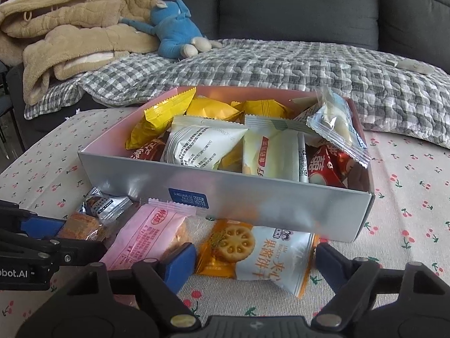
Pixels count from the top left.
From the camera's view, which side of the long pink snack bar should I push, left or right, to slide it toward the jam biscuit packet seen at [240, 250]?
left
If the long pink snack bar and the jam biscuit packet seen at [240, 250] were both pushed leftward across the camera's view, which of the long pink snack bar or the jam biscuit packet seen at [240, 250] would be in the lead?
the long pink snack bar
